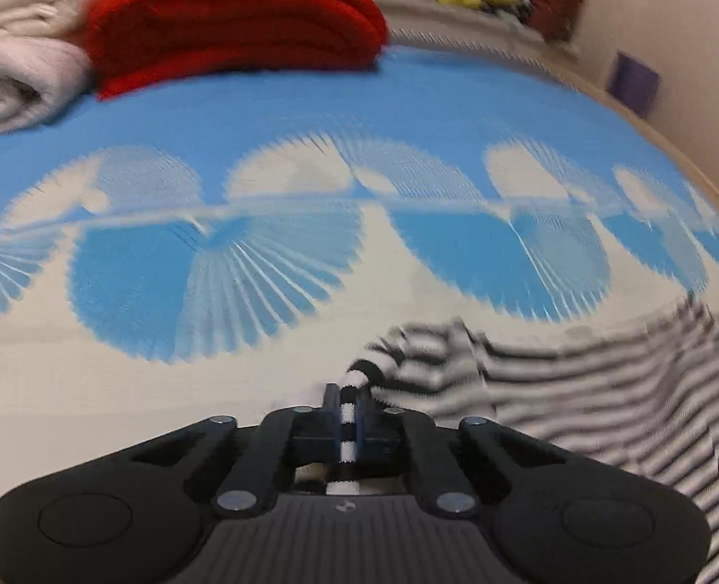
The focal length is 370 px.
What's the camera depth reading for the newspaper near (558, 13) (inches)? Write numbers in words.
Not found.

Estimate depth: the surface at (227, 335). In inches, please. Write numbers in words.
Ten inches.

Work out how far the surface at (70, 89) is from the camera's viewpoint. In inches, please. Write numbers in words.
Eighteen inches.

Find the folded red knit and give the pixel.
(229, 22)

